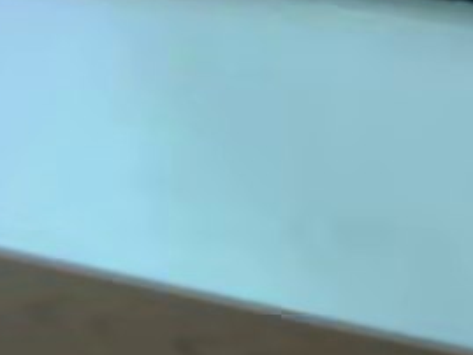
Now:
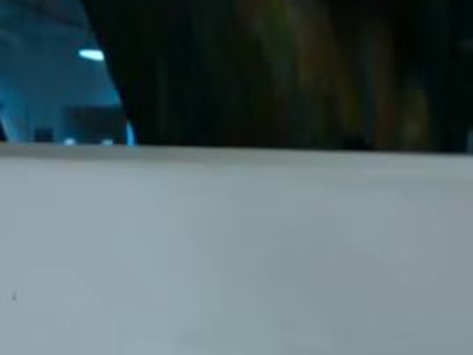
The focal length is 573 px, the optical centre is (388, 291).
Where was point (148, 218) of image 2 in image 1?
[85, 55]
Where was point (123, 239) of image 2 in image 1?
[60, 77]
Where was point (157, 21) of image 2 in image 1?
out of view
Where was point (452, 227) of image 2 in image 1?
[423, 95]
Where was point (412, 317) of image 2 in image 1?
[376, 186]
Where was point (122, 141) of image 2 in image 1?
out of view
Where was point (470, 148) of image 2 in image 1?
out of view
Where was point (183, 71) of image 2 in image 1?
out of view
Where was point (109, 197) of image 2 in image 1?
[36, 25]
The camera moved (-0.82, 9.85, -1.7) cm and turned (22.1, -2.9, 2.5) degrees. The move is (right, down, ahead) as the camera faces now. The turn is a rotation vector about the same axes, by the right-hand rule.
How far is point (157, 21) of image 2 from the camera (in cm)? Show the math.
Match in image 1: out of view, so can't triangulate
Depth by eye: about 72.7 cm
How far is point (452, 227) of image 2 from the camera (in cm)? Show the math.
Match in image 1: (423, 95)
Lens distortion: small
Corrected for the turn = (423, 95) rotated by (-22.1, 2.9, -2.5) degrees = (446, 321)
Shift in y = 321 - 227 = 94 px
Pixels from centre = 321 - 291 = 30 px
Depth = (focal length * move down - pixels from centre * move ahead) / shift = (573 * 9.85 - 30 * (-1.7)) / 94 = (5644.05 - (-51)) / 94 = 5695.05 / 94 = 60.6 cm
